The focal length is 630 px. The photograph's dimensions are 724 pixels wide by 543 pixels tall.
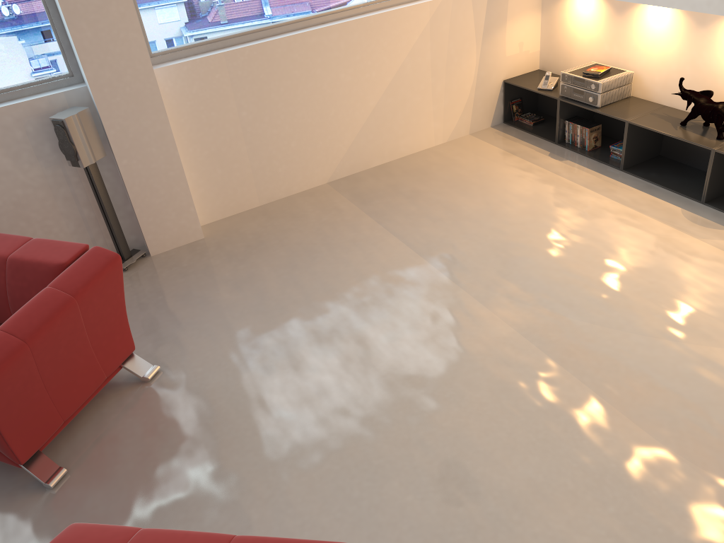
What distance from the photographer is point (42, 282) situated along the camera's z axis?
10.3 feet

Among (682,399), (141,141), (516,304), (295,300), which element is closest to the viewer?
(682,399)

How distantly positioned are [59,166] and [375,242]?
216cm

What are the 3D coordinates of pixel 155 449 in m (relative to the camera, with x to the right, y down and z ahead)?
(-0.98, 0.84, 2.98)

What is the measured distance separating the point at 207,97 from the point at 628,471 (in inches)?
138

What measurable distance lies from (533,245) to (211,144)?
238 centimetres

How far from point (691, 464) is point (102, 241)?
153 inches

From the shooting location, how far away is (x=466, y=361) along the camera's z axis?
3.22 meters

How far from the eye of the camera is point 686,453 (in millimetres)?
2606

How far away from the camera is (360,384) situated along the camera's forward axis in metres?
3.18

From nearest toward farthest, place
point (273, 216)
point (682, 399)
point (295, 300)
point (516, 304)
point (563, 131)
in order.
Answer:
point (682, 399) < point (516, 304) < point (295, 300) < point (273, 216) < point (563, 131)

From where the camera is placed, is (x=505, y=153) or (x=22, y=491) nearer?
(x=22, y=491)

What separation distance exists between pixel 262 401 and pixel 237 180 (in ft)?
7.09

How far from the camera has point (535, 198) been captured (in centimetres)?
455

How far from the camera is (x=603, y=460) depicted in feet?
8.62

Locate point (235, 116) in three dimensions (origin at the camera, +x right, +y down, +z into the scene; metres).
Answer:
(-0.92, -1.13, 4.55)

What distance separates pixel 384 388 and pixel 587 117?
3367 mm

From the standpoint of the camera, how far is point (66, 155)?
3.94m

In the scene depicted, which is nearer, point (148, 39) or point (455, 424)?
point (455, 424)

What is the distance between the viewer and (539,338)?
3300mm

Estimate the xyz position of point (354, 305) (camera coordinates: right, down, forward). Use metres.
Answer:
(-0.04, 0.20, 3.73)

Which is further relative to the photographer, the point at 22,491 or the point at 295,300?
the point at 295,300

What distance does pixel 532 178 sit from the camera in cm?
481
